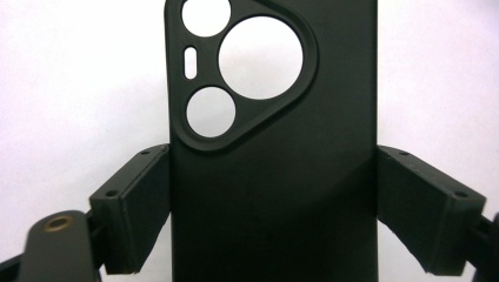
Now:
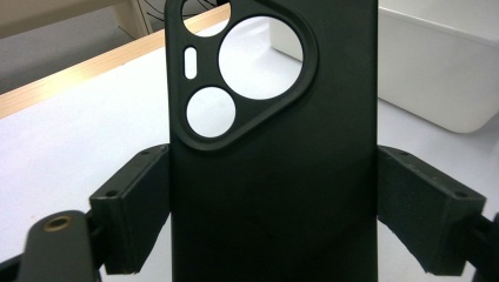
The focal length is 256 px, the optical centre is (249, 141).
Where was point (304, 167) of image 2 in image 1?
moved
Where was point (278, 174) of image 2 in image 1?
moved
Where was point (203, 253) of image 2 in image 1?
moved
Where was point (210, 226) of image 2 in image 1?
moved
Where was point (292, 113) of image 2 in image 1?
moved
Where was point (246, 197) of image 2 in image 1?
moved
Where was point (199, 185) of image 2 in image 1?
moved
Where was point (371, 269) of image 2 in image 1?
on the gripper
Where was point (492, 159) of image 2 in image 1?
out of view
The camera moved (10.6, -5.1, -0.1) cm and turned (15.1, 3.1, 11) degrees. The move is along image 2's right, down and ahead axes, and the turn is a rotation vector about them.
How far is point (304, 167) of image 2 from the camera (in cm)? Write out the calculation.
Match in image 1: it moved, so can't triangulate
Estimated depth ≈ 8.1 cm
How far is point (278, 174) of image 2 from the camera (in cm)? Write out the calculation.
Match in image 1: it moved, so can't triangulate
Estimated depth ≈ 8.1 cm
